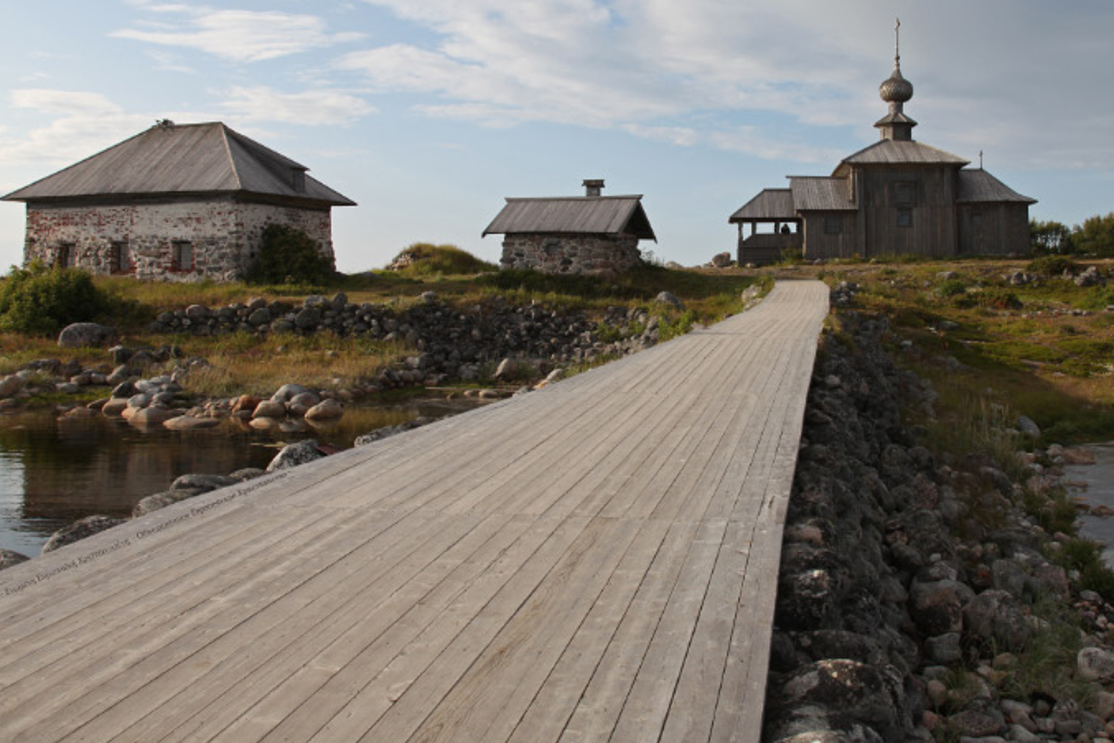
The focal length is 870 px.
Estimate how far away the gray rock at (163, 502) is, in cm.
577.7
